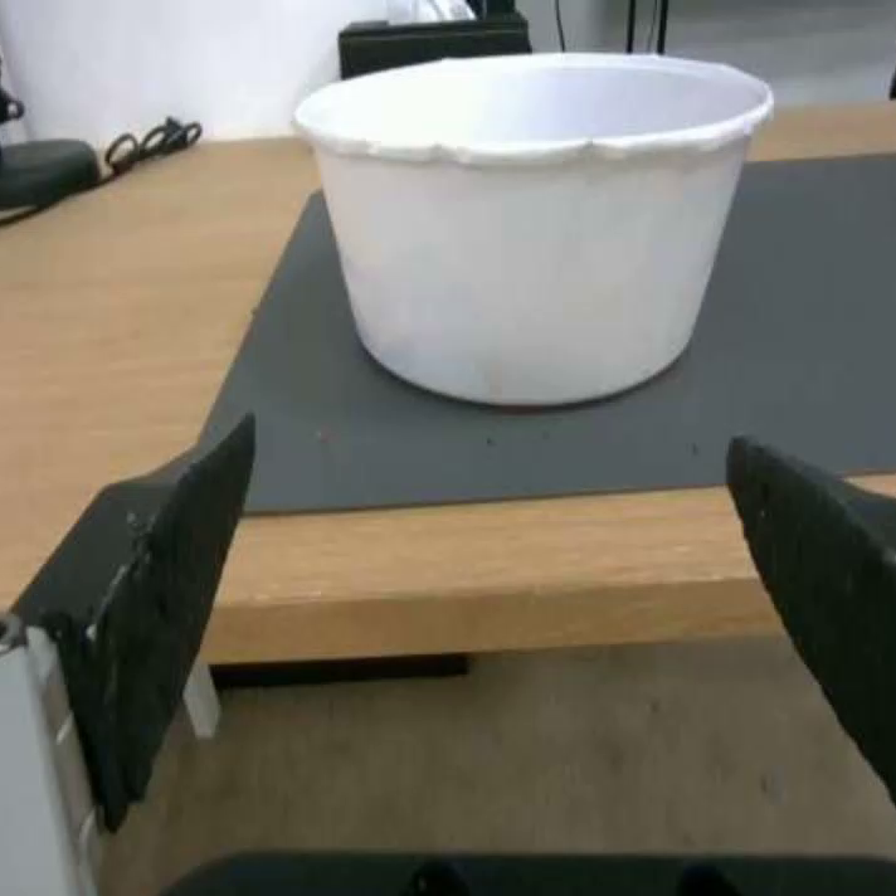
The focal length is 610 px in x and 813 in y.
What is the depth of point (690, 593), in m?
0.22
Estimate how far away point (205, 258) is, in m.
0.47
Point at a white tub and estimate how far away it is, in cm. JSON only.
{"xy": [527, 205], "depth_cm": 23.3}
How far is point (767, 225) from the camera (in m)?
0.45
